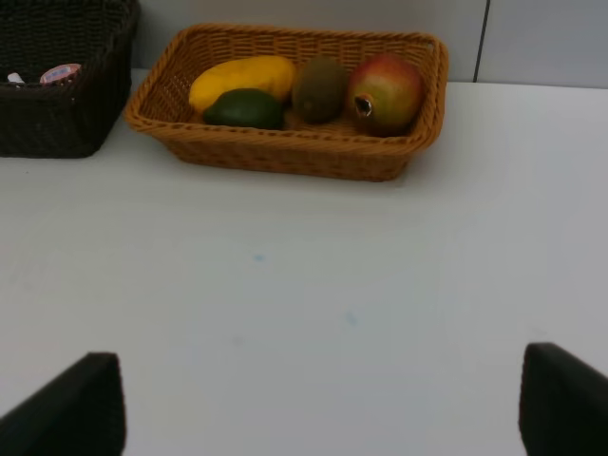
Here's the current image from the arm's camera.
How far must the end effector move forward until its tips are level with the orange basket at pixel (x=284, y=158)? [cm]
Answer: about 43.4 cm
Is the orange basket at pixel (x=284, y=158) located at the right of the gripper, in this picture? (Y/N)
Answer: N
